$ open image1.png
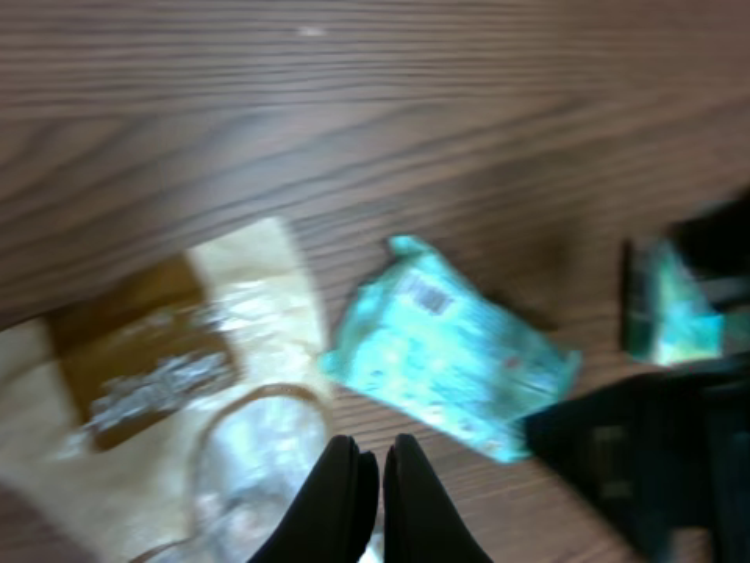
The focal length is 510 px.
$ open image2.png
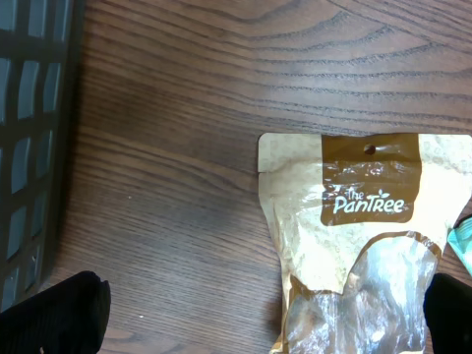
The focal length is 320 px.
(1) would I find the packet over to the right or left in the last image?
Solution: Right.
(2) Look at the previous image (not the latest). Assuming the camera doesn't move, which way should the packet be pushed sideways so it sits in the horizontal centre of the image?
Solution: Right.
